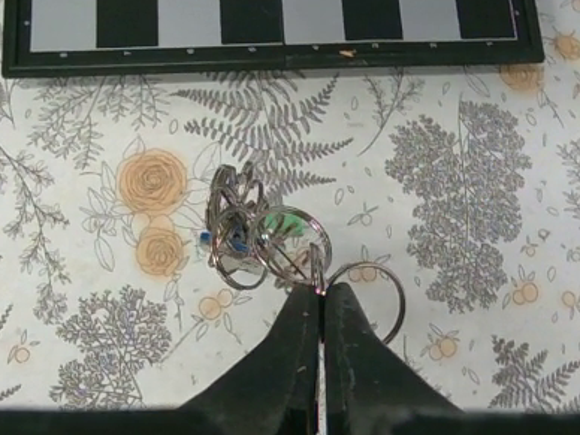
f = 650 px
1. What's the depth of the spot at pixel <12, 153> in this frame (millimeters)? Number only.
378
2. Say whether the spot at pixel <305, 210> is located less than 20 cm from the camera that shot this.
No
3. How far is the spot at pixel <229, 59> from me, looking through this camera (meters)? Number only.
0.376
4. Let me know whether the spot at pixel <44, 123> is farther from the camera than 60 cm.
No
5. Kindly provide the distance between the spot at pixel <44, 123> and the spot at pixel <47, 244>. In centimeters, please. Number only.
7.2
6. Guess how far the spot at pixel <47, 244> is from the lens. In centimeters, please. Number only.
36.7
